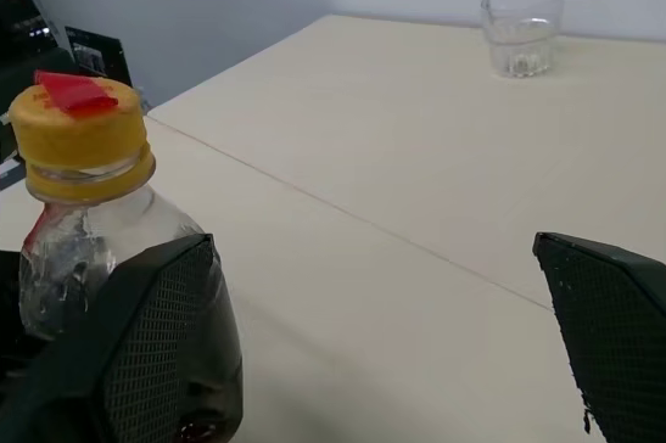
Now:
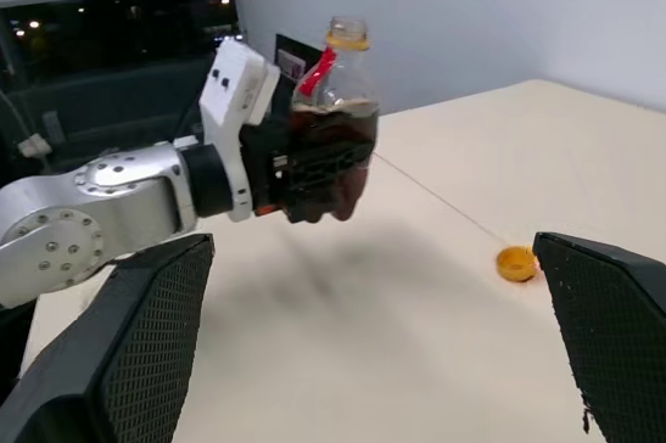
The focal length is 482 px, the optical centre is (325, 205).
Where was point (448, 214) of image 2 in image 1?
[250, 174]
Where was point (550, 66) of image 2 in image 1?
[340, 0]
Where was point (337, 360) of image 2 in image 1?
hidden
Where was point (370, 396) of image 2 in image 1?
hidden
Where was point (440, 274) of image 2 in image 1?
[241, 235]
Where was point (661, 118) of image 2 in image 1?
[435, 29]
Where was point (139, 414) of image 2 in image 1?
on the gripper
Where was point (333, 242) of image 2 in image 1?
hidden
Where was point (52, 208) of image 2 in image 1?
out of view
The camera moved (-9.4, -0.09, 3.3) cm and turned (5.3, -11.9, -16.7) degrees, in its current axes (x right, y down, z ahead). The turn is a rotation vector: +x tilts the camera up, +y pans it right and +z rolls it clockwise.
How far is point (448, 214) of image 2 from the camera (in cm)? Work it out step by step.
In image 1: (250, 174)
Lens distortion: small
With the camera's turn undone = (250, 174) rotated by (-5.3, 11.9, 16.7) degrees = (355, 213)
Disparity in x = 355 - 448 = -93 px
Pixels from centre = 355 - 325 = 30 px
Depth = (focal length × move right - pixels from centre × move ahead) / disparity = (482 × (-9.4) - 30 × 3.3) / (-93) = (-4530.8 - 99) / (-93) = -4629.8 / (-93) = 49.8 cm
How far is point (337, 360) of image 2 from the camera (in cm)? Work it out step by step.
In image 1: hidden, so can't triangulate
Estimated depth ≈ 33.4 cm
